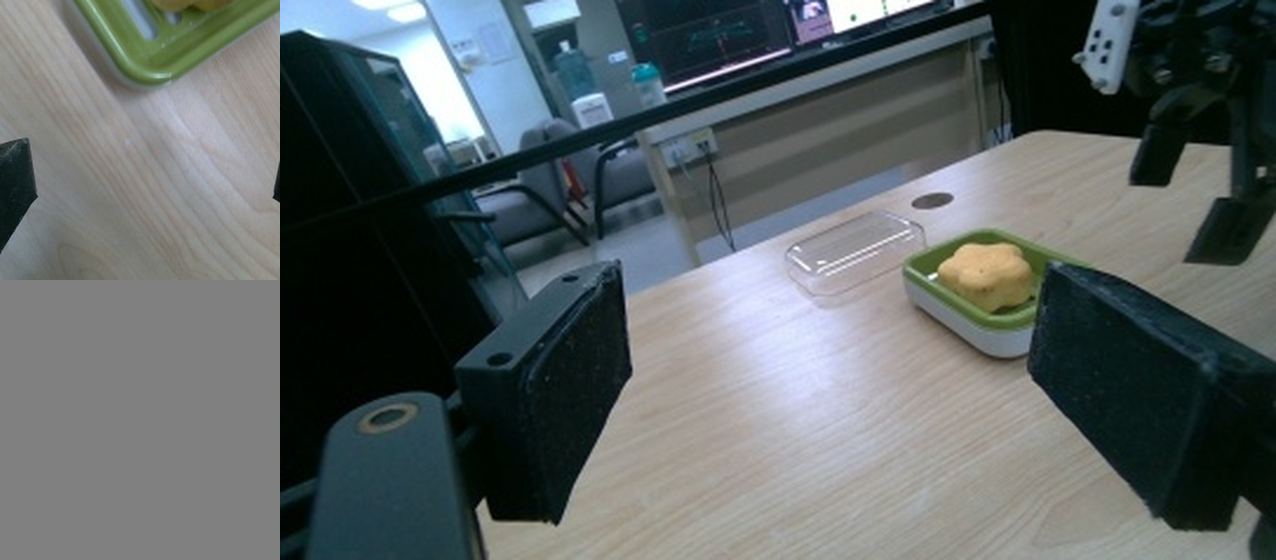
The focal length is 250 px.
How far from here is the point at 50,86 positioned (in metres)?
0.151

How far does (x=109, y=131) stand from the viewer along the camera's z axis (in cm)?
15.8

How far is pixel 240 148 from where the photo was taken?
0.561 ft

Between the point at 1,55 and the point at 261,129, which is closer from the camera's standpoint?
the point at 1,55

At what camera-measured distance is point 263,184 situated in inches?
6.84

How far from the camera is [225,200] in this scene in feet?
0.562

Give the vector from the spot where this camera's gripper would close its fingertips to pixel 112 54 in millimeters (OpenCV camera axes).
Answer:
(-23, -48, 11)

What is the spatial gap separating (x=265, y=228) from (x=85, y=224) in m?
0.122

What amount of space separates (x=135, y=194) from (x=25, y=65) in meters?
0.103

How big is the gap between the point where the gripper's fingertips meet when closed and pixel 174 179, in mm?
59

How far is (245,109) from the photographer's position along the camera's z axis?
170mm

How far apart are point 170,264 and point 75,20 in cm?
16.6

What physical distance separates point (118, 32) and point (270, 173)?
0.448ft

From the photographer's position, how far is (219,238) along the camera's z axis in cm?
17.2

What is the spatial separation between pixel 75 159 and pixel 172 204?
0.227ft

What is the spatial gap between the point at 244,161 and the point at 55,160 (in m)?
0.124

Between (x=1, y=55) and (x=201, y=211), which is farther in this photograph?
(x=201, y=211)

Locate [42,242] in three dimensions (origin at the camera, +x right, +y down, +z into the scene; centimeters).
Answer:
(-6.1, 6.4, 15.9)

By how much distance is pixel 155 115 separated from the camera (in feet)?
0.530

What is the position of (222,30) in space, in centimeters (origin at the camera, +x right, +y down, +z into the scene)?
(4.5, -5.9, 13.7)

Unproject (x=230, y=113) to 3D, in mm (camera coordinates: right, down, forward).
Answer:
(60, -17, 169)

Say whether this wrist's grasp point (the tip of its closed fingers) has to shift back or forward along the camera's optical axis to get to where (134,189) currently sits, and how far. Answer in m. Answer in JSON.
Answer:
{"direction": "forward", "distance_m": 0.051}

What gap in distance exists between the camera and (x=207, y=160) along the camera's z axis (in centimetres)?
16.8

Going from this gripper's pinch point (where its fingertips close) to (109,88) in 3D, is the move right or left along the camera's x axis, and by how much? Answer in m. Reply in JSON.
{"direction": "left", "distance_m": 0.028}
